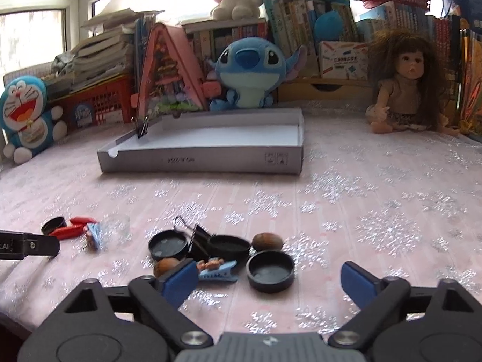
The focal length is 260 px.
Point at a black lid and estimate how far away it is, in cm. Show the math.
Location: (271, 270)
Endpoints: (246, 271), (294, 271)
Span in pixels = 294 - 246 = 48 px
Physical span ≈ 3.3 cm
Depth = focal length · physical span / span in pixels = 260 · 3.3 / 48 = 17.9 cm
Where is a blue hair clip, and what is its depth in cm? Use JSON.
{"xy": [219, 270], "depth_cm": 16.8}
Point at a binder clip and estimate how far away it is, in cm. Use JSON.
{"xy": [198, 233], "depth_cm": 19.6}
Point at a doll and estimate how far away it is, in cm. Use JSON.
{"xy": [404, 86], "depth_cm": 46.3}
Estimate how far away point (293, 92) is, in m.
0.582
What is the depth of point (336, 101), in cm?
57.6
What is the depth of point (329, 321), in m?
0.143
